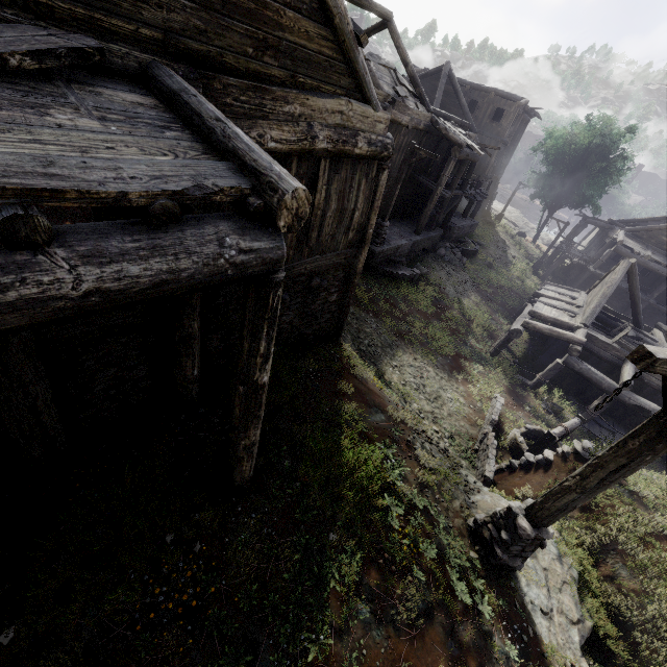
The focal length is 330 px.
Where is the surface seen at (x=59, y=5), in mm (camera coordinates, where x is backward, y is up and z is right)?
(-2848, 2799, -2336)

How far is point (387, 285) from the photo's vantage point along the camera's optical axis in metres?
17.1

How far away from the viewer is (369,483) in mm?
5688

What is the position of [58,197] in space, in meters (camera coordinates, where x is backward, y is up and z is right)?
(-1.89, 0.77, -1.56)

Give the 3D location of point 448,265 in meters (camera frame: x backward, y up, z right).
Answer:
(-22.80, 4.67, 7.87)

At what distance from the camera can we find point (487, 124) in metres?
28.1

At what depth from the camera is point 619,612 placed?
6.16 meters

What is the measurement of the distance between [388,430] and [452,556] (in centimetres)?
264

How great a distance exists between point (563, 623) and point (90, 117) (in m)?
9.22

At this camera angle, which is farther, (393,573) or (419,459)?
(419,459)

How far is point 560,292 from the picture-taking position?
21766mm

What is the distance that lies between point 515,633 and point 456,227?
78.8 feet

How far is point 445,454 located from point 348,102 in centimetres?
772

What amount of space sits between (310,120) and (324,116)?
0.31 meters

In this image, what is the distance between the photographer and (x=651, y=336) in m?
19.5

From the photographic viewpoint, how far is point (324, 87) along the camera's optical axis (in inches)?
204

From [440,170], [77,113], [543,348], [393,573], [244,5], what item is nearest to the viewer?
[77,113]

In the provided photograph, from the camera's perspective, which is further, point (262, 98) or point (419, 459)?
point (419, 459)

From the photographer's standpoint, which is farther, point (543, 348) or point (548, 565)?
point (543, 348)

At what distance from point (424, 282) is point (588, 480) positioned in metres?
14.9

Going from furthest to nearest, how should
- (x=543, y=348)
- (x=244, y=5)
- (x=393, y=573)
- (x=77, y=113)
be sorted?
1. (x=543, y=348)
2. (x=393, y=573)
3. (x=244, y=5)
4. (x=77, y=113)

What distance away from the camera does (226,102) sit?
421 cm

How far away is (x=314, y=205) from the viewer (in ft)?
20.4
